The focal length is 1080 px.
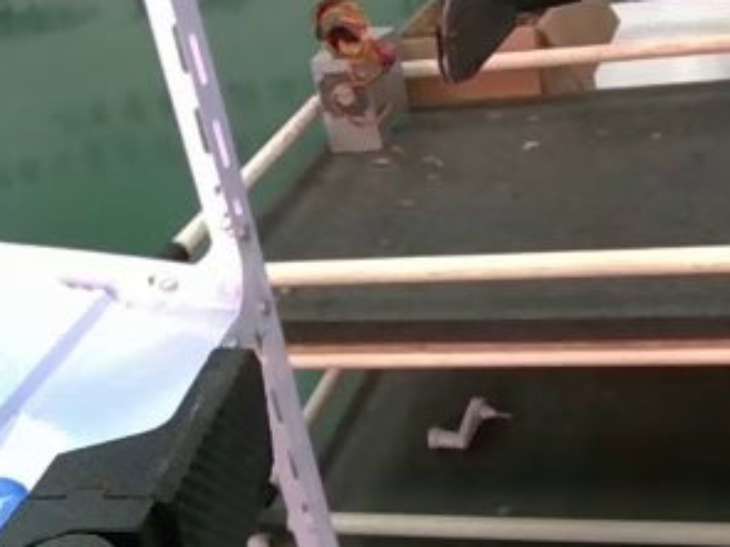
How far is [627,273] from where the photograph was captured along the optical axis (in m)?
1.122

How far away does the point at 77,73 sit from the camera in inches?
203.46

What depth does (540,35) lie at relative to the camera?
71.66 inches

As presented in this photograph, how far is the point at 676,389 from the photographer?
1627mm

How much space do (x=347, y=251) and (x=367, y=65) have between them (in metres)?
0.383

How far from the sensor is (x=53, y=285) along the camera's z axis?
734 mm

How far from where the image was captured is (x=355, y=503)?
1.543 metres

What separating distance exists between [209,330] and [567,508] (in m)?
0.904

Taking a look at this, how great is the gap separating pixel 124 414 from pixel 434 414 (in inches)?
43.47

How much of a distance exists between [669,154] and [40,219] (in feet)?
9.843

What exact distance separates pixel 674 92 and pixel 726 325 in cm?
67.7

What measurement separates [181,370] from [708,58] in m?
1.432

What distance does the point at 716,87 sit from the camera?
1651 millimetres

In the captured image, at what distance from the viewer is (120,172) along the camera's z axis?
429.7 centimetres

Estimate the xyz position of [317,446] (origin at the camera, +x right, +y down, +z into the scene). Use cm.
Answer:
(-6.5, 26.6, 167.4)

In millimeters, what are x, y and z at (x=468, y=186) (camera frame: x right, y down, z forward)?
(149, -119, 1499)

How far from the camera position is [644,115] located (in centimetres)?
161.4

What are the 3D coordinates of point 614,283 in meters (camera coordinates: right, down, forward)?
(0.281, 0.011, 1.178)
